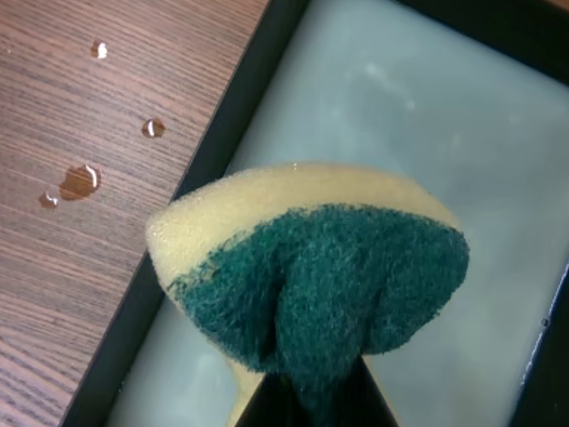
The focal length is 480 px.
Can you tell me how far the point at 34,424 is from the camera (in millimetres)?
221

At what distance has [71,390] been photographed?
0.223m

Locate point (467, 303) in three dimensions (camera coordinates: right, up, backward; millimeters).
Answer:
(88, -43, -224)

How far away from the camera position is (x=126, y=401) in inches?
8.59

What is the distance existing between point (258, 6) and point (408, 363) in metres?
0.188

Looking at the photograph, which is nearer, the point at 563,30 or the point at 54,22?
the point at 563,30

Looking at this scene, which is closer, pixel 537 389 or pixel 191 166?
pixel 191 166

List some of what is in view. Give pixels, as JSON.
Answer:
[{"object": "sponge", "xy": [313, 275]}]

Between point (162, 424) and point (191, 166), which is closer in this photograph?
point (191, 166)

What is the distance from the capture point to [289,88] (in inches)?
9.16

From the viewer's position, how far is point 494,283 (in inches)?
8.83

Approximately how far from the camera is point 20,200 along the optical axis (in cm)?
23.0

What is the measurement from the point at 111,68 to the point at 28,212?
7.8 cm

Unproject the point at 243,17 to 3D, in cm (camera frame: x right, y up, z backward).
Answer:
(-2.0, 9.7, -24.0)

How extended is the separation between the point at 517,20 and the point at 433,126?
0.061m

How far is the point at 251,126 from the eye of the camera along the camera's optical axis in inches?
9.09

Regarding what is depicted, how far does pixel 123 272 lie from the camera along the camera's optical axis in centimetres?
22.7

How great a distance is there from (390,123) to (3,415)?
0.221 m
